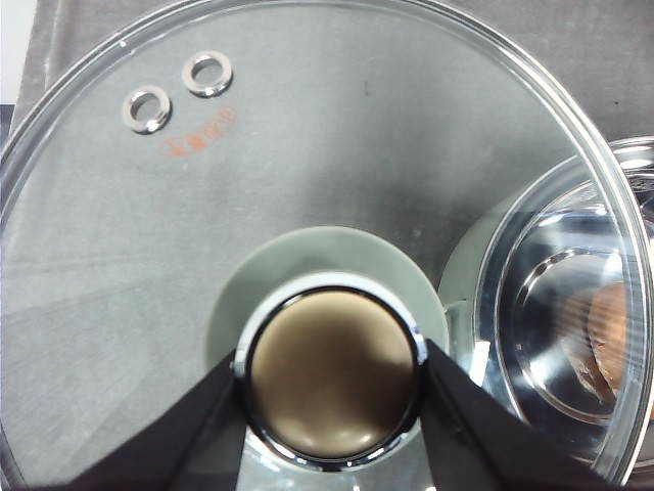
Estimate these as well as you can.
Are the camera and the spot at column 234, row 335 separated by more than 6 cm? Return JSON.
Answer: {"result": true}
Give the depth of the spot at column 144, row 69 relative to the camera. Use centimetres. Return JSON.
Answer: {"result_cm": 48.2}
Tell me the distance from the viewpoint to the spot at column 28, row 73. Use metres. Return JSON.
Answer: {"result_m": 0.487}
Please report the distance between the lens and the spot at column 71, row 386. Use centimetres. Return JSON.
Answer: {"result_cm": 41.8}
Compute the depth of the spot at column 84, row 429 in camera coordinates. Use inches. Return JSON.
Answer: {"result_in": 16.1}
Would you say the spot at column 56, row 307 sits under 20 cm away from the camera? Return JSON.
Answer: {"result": false}
